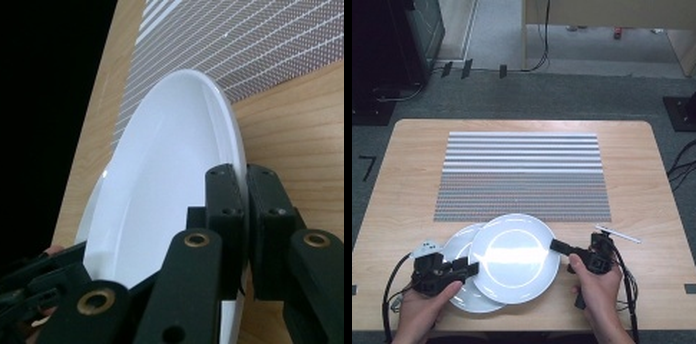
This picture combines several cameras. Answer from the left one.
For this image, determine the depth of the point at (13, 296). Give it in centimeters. About 22.7 centimeters
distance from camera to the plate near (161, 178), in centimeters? About 21.8 centimeters
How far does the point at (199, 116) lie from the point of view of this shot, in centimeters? About 18.1 centimeters
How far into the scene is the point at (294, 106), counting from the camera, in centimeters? About 15.2 centimeters
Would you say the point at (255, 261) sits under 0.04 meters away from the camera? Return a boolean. False
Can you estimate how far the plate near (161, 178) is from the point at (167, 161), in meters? About 0.013 meters
